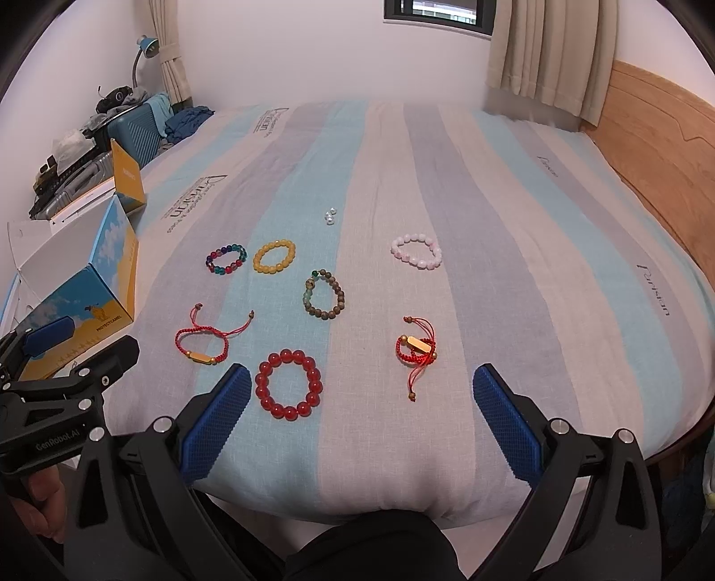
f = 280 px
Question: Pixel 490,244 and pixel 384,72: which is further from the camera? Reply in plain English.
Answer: Of the pair pixel 490,244 and pixel 384,72, the one farther out is pixel 384,72.

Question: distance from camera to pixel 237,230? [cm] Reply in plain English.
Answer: The estimated depth of pixel 237,230 from the camera is 42.8 cm.

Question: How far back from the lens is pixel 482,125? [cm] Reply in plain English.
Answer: Relative to the camera, pixel 482,125 sits at a depth of 87.2 cm.

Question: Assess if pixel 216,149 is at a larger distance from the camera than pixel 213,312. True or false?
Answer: true

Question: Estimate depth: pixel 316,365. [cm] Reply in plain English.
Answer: The depth of pixel 316,365 is 27.5 cm.

